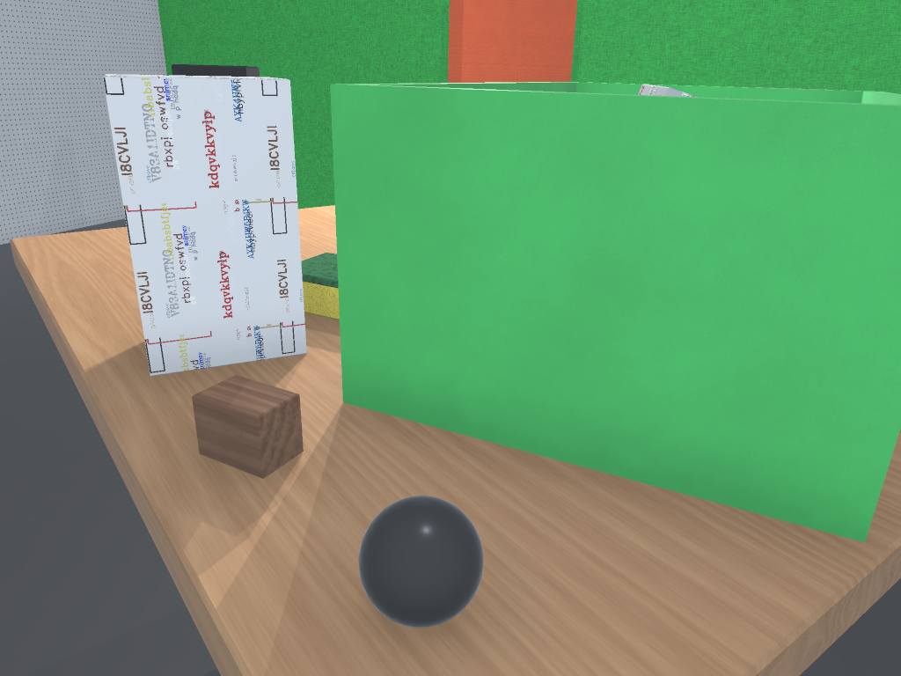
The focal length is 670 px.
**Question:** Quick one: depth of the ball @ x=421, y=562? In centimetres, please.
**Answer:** 20.9 centimetres

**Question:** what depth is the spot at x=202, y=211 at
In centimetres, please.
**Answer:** 38.6 centimetres

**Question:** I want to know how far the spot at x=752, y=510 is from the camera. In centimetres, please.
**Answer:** 29.4 centimetres

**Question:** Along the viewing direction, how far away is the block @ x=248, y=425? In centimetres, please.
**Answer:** 30.0 centimetres

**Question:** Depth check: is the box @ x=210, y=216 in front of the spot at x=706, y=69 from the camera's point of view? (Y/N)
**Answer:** Y

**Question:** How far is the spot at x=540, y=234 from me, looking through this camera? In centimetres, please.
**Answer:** 29.6 centimetres

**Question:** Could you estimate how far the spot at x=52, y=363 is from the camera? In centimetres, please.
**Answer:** 190.2 centimetres

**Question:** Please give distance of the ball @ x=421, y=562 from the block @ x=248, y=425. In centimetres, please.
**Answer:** 12.7 centimetres

